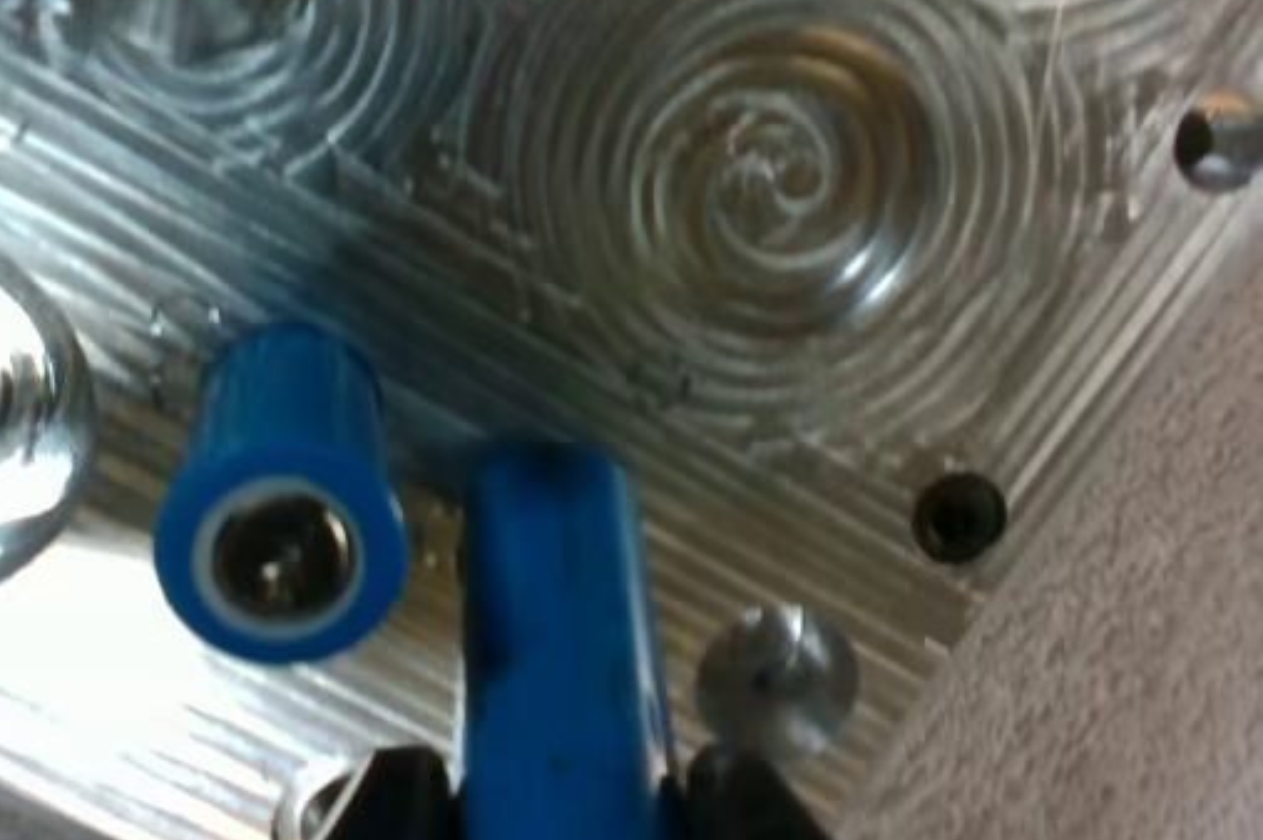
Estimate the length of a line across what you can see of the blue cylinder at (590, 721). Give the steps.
Physical span: about 1.5 cm
Edge pixels: (466, 728), (667, 718)
Span in pixels = sqrt((667 - 466)^2 + (728 - 718)^2) = 201 px
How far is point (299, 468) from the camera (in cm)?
10.8
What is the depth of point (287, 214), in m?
0.15
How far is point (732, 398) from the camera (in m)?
0.16
